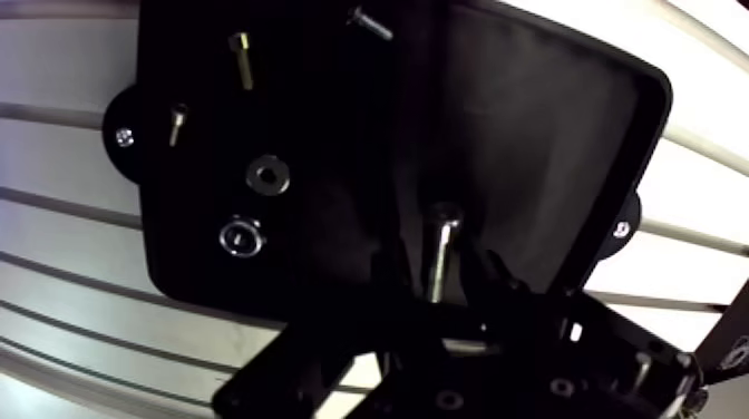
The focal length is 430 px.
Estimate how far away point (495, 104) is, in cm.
15.0
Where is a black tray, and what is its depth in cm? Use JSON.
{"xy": [535, 145], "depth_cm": 15.8}
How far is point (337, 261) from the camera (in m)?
0.19
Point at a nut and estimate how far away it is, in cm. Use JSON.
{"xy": [268, 175], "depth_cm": 16.5}
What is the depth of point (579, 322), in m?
0.12
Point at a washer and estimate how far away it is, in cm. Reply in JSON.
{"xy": [240, 236], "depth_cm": 17.5}
